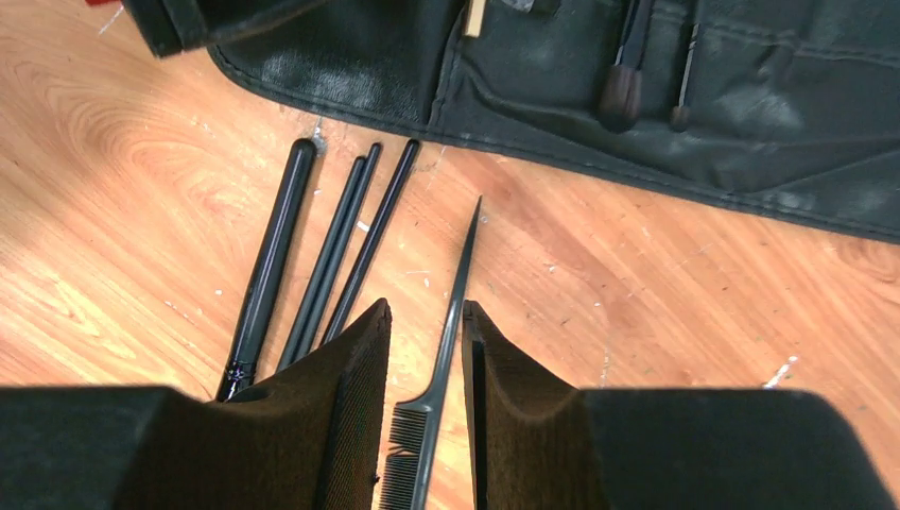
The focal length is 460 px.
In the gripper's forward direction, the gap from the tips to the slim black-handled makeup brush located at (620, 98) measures 7.9 centimeters.
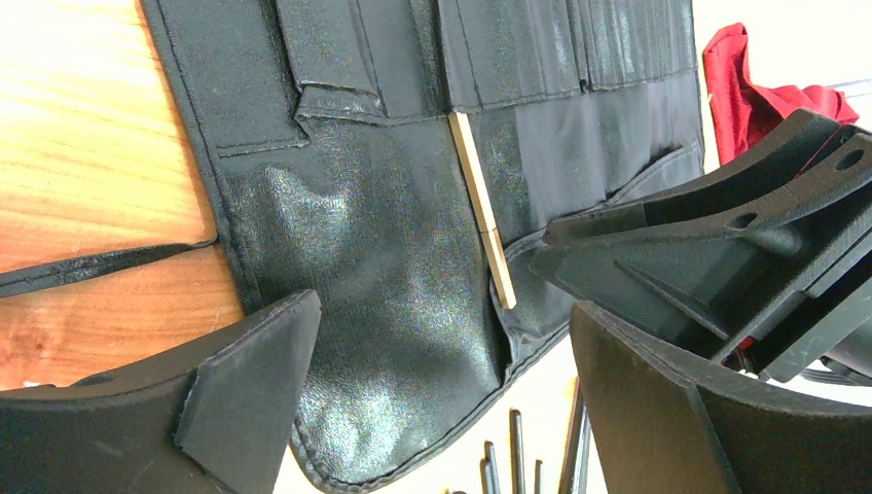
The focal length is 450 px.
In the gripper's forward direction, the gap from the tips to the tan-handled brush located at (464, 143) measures 8.2 centimeters.
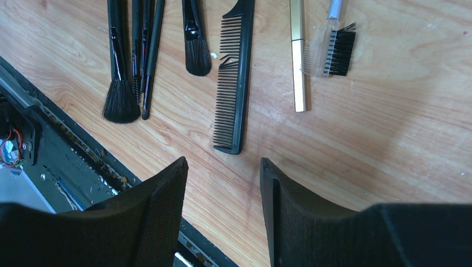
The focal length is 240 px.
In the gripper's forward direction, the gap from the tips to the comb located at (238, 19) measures 7.3 centimeters.
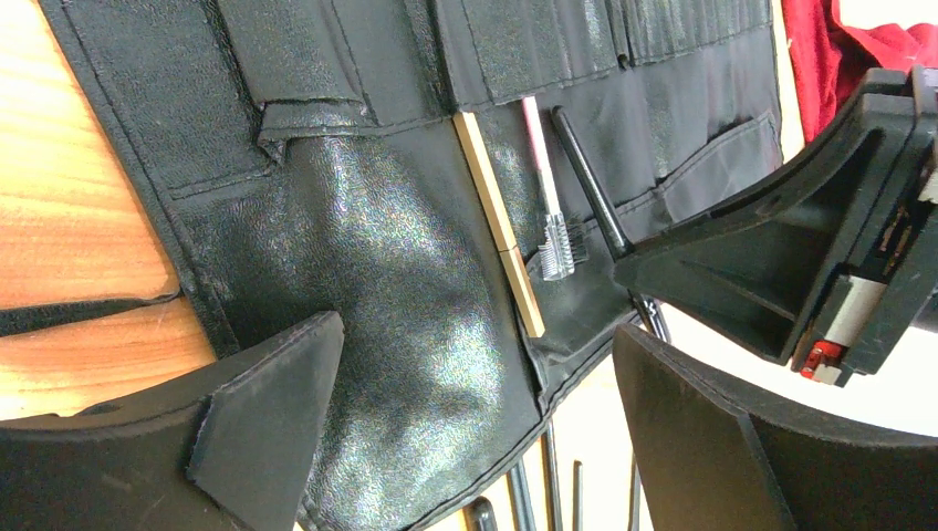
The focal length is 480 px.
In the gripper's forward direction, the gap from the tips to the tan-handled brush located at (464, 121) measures 7.4 centimeters.
